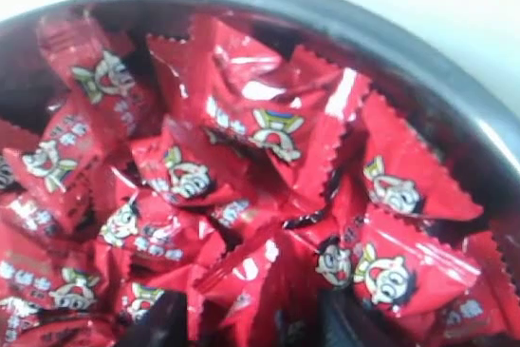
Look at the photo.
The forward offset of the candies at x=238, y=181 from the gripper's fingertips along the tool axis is 0.4 in.
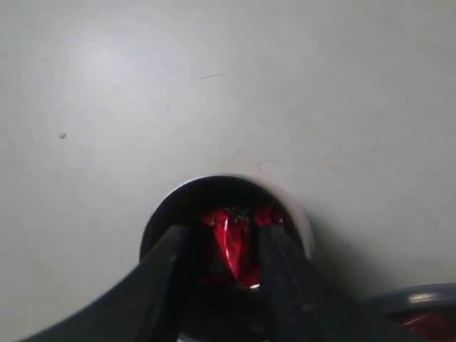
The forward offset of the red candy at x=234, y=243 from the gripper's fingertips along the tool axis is 1.3 in.
